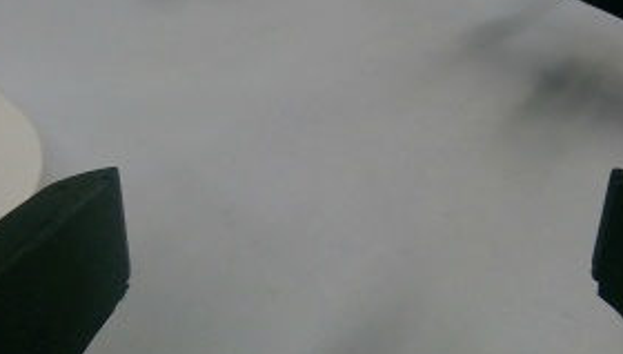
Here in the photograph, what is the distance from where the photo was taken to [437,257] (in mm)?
217

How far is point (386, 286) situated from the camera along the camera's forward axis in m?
0.200

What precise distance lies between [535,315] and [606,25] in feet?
1.350

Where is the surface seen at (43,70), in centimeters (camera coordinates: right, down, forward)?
(-13.4, -5.4, 24.0)

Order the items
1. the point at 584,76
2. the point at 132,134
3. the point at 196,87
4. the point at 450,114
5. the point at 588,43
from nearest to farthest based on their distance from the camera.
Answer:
the point at 132,134
the point at 196,87
the point at 450,114
the point at 584,76
the point at 588,43

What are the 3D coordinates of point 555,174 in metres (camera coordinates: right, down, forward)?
(0.144, -0.001, 0.283)

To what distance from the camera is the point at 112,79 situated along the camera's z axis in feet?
0.815

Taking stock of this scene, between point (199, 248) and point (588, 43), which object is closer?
point (199, 248)

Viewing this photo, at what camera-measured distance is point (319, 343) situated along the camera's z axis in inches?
6.93

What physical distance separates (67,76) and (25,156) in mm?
92

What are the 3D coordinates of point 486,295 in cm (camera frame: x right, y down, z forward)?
(7.5, 5.1, 20.9)

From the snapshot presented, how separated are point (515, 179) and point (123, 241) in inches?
9.30

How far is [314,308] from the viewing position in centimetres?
18.6

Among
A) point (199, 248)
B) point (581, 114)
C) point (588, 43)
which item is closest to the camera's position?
point (199, 248)

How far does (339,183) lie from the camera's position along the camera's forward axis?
9.26 inches

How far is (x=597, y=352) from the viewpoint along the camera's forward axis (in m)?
0.202

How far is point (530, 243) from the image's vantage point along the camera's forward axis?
238 millimetres

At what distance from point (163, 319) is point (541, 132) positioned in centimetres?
26.0

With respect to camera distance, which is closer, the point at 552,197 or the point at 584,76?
the point at 552,197

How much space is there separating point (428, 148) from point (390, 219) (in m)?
0.065

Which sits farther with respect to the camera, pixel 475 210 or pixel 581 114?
pixel 581 114

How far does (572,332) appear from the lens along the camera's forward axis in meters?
0.206

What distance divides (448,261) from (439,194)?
0.134ft
